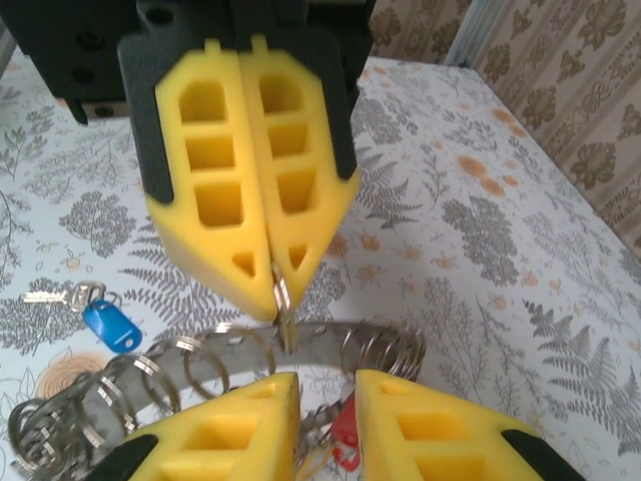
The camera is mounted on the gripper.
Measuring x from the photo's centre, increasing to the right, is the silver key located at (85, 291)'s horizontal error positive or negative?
Negative.
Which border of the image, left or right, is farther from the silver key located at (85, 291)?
Right.
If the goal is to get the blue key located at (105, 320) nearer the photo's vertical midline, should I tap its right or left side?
Left.
